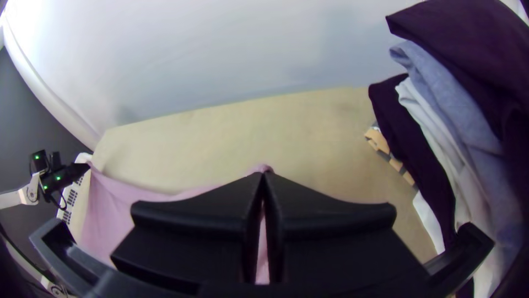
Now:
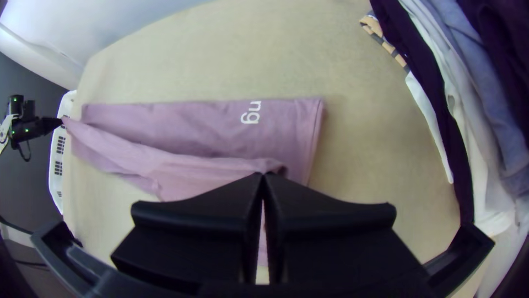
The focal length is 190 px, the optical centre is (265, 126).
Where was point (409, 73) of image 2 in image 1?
[418, 193]
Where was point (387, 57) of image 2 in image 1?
[394, 175]
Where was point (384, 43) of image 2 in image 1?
[392, 160]
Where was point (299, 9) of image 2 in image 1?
[301, 123]
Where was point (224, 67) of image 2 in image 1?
hidden
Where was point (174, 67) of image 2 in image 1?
[178, 175]
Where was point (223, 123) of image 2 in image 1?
hidden
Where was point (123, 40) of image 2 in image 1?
[137, 124]
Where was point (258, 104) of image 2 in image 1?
hidden
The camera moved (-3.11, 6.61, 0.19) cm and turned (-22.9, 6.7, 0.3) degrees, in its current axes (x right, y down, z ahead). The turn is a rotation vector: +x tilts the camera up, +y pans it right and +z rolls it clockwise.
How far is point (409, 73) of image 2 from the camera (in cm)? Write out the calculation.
Match in image 1: (418, 193)
Lens distortion: too large to triangulate
Estimated depth ≈ 16.5 cm
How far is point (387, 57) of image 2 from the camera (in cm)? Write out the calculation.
Match in image 1: (394, 175)
Lens distortion: too large to triangulate
Estimated depth ≈ 18.6 cm
